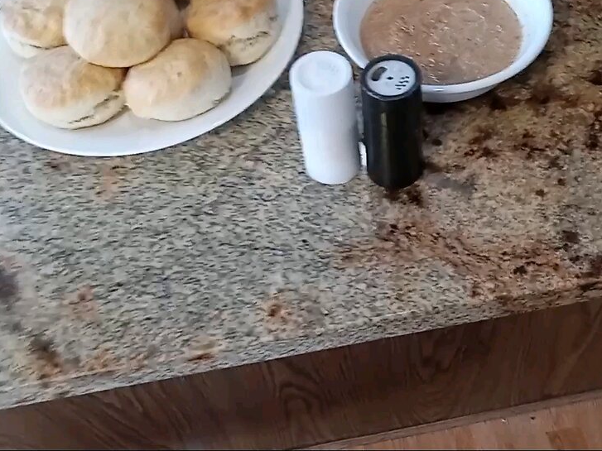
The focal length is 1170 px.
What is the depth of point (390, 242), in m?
0.817
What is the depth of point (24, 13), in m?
0.866
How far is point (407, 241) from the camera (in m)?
0.816
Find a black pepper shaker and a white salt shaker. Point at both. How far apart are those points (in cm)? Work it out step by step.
Black pepper shaker: at (393, 121), depth ≈ 77.3 cm
White salt shaker: at (326, 117), depth ≈ 77.9 cm
Offset across the image ≈ 4.4 cm
Depth offset = 77.9 - 77.3 = 0.6 cm
Distance = √(offset across the image² + depth offset²) = √(4.4² + 0.6²) = 4.4 cm
